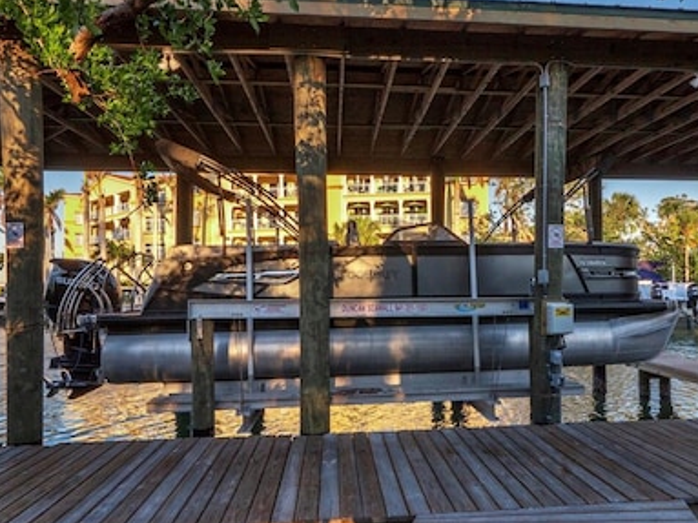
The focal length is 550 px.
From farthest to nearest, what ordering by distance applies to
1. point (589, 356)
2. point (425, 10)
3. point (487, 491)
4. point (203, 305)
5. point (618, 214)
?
1. point (618, 214)
2. point (589, 356)
3. point (203, 305)
4. point (425, 10)
5. point (487, 491)

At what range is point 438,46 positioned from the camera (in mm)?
5064

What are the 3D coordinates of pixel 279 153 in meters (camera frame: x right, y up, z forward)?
(-1.15, 1.82, 9.49)

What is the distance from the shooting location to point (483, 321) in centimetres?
635

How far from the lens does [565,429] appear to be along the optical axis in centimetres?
480

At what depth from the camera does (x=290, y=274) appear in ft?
21.8

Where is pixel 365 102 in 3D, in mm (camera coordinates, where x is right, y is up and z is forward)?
(243, 2123, 7445)

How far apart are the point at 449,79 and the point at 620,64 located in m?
2.01

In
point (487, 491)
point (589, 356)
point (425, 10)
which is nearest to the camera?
point (487, 491)

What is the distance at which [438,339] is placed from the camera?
624cm

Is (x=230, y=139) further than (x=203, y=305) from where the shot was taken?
Yes

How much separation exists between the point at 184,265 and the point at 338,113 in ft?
9.25

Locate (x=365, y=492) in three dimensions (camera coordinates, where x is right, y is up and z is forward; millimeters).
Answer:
(110, -1440, 3373)

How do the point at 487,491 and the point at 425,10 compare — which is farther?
the point at 425,10

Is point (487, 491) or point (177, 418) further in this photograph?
point (177, 418)

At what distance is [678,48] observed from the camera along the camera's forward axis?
5097 mm

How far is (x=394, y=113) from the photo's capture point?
7.94 meters

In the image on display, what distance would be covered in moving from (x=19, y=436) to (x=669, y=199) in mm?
46018

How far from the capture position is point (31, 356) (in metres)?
4.83

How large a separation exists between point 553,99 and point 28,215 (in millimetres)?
4797

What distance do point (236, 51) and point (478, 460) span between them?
396 cm

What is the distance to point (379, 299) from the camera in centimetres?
575

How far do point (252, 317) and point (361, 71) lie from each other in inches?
121
